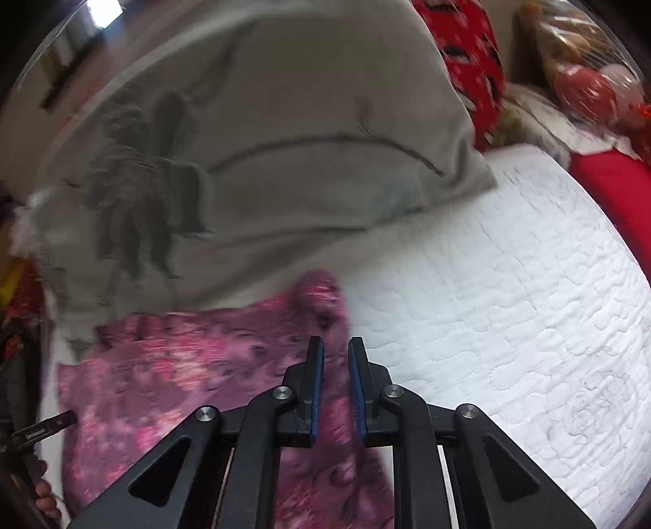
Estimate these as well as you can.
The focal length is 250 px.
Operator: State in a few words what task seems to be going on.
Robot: Handling a patterned cloth on a bed
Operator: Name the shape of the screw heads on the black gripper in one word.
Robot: Round
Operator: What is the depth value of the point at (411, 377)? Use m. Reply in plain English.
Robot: Maybe 0.133 meters.
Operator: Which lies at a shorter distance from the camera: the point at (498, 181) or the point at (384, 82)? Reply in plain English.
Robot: The point at (384, 82) is nearer.
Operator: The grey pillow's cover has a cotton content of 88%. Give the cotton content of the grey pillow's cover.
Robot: 88% cotton
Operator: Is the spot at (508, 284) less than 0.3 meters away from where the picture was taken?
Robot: yes
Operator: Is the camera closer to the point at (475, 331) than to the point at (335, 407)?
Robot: no
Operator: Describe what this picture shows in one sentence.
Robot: A black two-fingered gripper is held over a crumpled purple-pink patterned cloth on a white quilted surface, next to a large grey pillow with a flower design.
